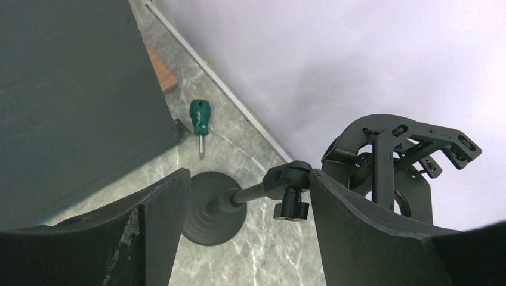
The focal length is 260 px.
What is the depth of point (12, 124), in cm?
23.3
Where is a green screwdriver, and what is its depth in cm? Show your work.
Position in the image: (200, 119)
Edge pixels: (200, 98), (200, 157)
Size in pixels = 157 - 98 = 59 px
True size ≈ 9.4 cm
Depth = focal length * true size / size in pixels = 260 * 9.4 / 59 = 41.4 cm
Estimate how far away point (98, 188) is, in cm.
34.7
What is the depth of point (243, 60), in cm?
42.9
